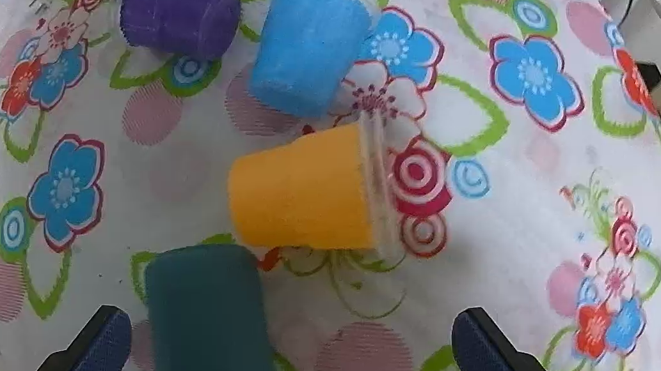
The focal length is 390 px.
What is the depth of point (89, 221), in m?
0.271
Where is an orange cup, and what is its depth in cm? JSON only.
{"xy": [304, 194], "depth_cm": 18.8}
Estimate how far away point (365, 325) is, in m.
0.224
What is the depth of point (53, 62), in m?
0.326
